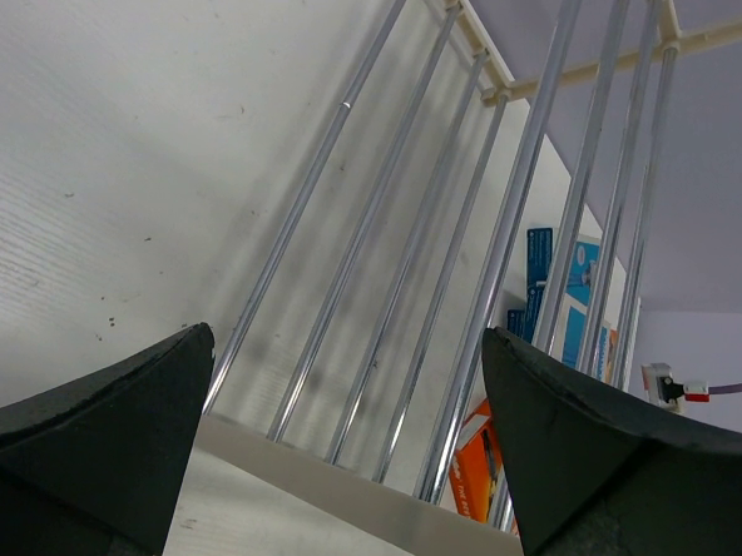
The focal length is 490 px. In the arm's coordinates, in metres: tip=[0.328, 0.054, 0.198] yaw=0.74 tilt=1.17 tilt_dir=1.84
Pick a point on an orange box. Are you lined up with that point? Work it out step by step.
Orange box: pixel (475, 475)
Going straight down, the gripper lands at: (123, 323)
Error right in the image ≈ 0.342 m
Error up in the image ≈ -0.155 m
Image right, in the arm's axes = (cos(yaw), sin(yaw)) = (cos(0.74), sin(0.74)) = (0.738, 0.674)
Image up, in the arm's axes = (-sin(yaw), cos(yaw)) = (-0.674, 0.738)
Move = error right · image right + error up · image up = 0.342 · (0.738, 0.674) + (-0.155) · (-0.674, 0.738) = (0.357, 0.116) m
Target = tip + move = (0.328, 0.054) + (0.357, 0.116) = (0.685, 0.170) m
Length of the move = √(0.357² + 0.116²) = 0.375 m
Lined up (within 0.02 m)? 0.375 ≥ 0.02, so no
